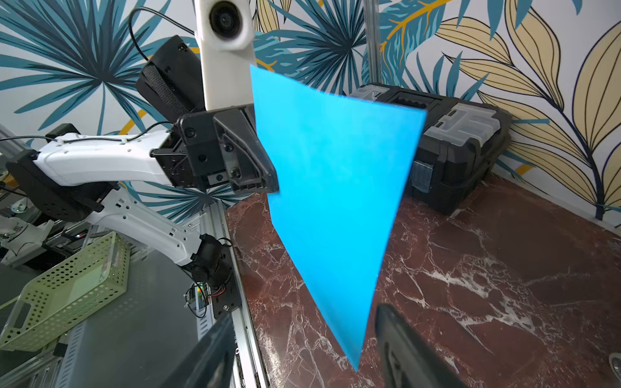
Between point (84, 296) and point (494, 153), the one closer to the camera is point (494, 153).
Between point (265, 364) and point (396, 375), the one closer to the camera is point (396, 375).
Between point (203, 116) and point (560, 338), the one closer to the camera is point (203, 116).
